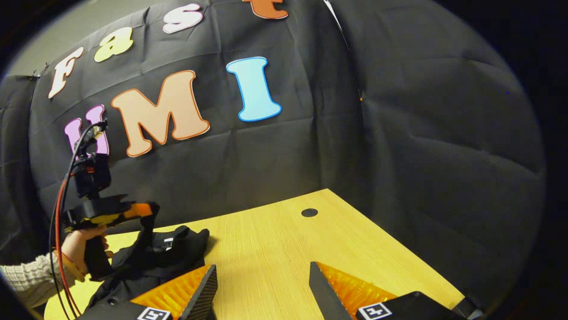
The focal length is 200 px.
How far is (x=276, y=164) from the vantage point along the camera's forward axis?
753 millimetres

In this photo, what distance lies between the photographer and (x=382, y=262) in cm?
30.6

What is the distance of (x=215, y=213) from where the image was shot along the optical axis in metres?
0.719

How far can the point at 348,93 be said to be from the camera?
80.3 centimetres

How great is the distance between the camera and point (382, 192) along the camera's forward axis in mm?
899

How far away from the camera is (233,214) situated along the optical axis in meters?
0.642

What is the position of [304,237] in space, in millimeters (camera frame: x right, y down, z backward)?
(56, 210, -446)

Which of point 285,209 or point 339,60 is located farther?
point 339,60

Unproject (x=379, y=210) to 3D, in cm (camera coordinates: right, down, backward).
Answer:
(51.7, 27.0, -92.9)

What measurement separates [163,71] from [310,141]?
661 mm

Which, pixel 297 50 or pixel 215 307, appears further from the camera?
pixel 297 50

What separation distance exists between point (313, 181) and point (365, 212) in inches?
17.73

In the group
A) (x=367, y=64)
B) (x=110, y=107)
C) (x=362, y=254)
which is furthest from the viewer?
(x=367, y=64)

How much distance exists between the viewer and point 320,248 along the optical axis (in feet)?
1.282

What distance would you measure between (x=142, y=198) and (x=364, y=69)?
3.769ft

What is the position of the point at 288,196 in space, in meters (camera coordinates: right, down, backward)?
(0.019, 0.163, -0.783)

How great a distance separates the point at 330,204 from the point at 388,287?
395 millimetres

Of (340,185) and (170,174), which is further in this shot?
(340,185)

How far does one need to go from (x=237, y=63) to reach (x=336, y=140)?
0.525 m

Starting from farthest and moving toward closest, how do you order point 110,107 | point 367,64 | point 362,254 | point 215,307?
point 367,64
point 110,107
point 362,254
point 215,307

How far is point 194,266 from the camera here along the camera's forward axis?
0.349 meters

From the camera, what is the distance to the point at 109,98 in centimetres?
54.1

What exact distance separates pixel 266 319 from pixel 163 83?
85.1 centimetres
